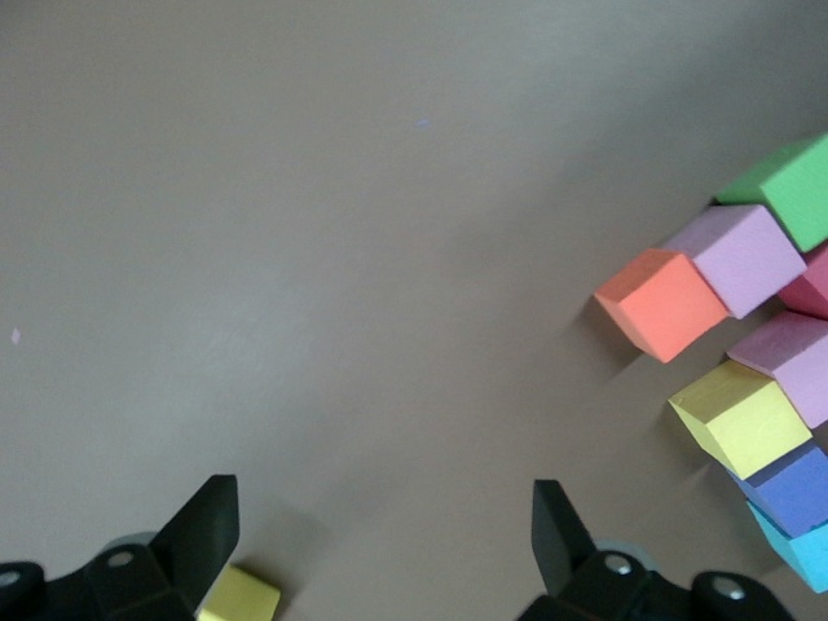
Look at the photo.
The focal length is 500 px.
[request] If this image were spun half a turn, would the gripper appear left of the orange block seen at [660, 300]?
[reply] no
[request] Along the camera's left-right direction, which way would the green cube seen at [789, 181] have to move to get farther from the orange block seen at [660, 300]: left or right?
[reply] right
